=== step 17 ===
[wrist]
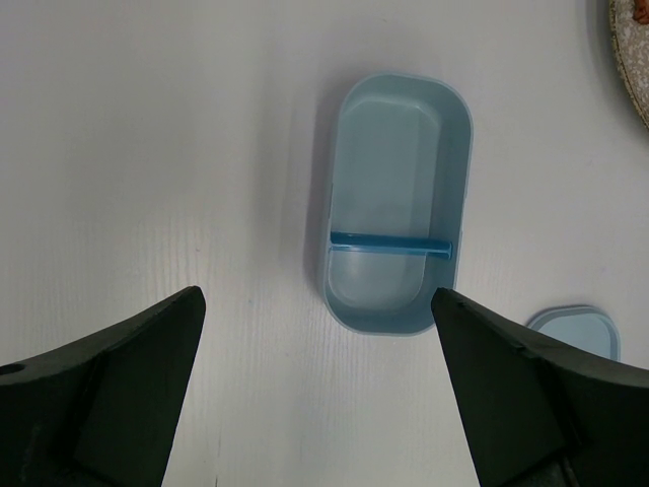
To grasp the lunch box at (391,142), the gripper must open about 0.103 m.
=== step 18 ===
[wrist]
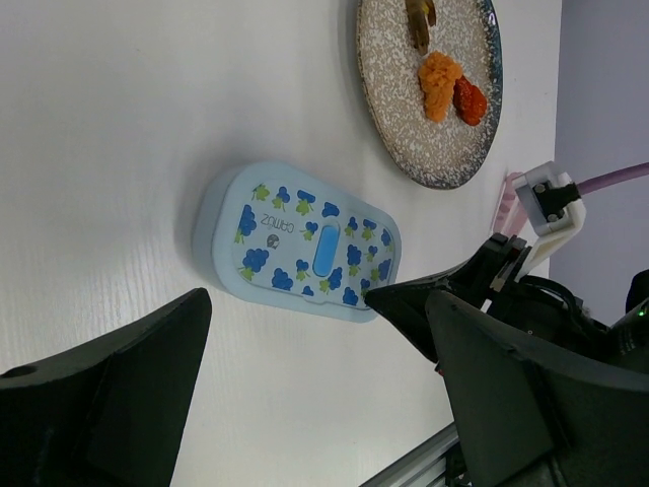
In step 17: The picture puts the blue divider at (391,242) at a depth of 0.318 m.
